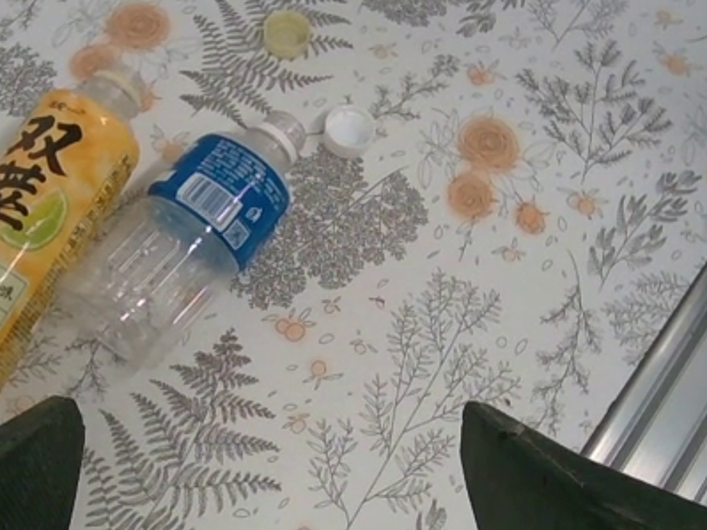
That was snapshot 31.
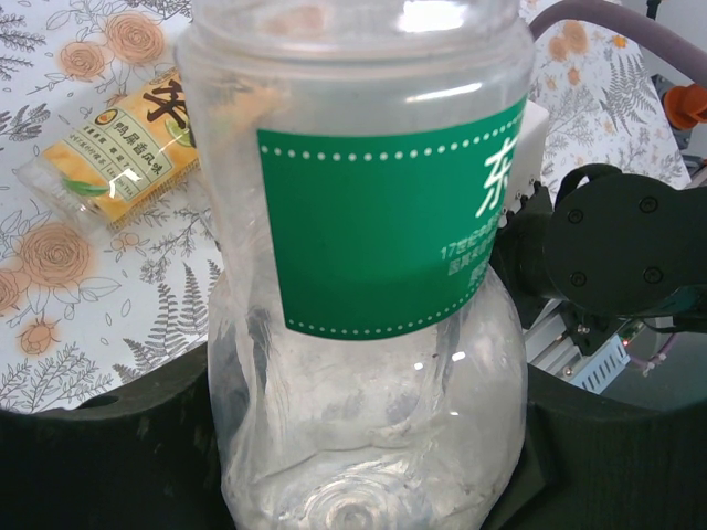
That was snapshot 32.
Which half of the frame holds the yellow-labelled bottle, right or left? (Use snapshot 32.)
Left.
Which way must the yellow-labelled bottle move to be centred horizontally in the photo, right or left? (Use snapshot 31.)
Right.
